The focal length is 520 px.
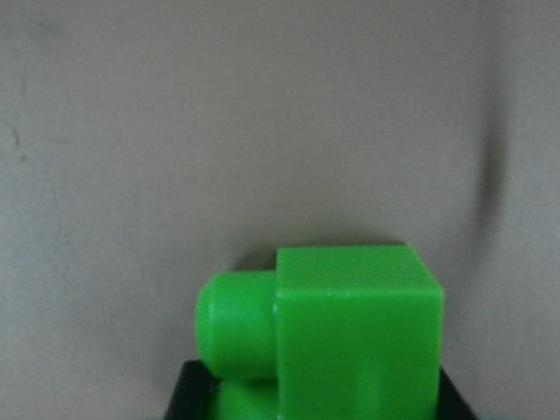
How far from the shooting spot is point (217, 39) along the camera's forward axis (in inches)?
5.20

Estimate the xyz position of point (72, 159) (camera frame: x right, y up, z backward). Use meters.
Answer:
(-0.057, 0.014, -0.140)

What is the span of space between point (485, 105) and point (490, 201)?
1.03 inches

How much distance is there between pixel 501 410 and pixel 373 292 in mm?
78

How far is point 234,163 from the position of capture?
0.140 meters

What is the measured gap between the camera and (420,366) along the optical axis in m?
0.119

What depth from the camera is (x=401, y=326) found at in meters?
0.116

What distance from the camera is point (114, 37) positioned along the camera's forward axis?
0.433 ft

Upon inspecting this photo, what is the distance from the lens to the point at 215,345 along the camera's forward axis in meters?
0.124

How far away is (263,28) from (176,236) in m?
0.062

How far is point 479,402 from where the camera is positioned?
0.523 ft

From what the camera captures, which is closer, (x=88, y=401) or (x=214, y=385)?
(x=214, y=385)

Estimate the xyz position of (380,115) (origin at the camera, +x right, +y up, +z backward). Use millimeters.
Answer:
(27, 25, -137)

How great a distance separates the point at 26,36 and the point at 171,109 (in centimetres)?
4.2

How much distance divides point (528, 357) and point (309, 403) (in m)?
0.075

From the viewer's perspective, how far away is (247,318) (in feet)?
0.399

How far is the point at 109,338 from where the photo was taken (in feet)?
0.507

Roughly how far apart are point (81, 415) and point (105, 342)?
2.7cm

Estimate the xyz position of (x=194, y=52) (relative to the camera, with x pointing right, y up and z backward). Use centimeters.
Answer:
(-2.2, 4.1, -13.3)

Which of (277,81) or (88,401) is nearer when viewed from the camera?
(277,81)
